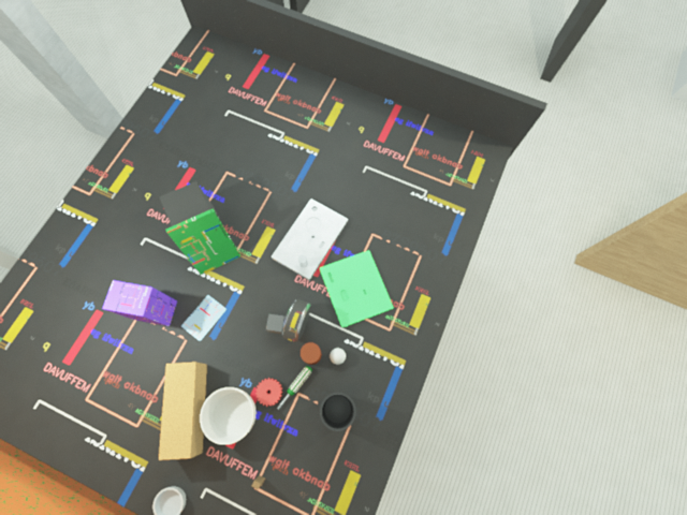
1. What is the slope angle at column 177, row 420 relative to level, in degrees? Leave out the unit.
0
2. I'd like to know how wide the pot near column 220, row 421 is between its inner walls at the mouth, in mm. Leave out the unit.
96
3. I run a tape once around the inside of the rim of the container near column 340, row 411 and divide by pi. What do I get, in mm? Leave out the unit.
58
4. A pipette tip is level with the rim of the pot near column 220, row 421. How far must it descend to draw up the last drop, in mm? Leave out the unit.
52
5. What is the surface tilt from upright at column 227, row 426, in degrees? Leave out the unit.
90
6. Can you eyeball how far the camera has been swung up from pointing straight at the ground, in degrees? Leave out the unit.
18
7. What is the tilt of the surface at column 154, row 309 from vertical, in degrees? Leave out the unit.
0
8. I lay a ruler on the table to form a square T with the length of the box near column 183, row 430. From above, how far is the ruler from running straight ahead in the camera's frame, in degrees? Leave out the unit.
87
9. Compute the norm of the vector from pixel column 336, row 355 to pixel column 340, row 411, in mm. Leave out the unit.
113
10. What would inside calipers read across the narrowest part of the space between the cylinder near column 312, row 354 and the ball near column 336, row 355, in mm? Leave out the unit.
19
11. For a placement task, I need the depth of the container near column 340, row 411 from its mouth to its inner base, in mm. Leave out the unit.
108
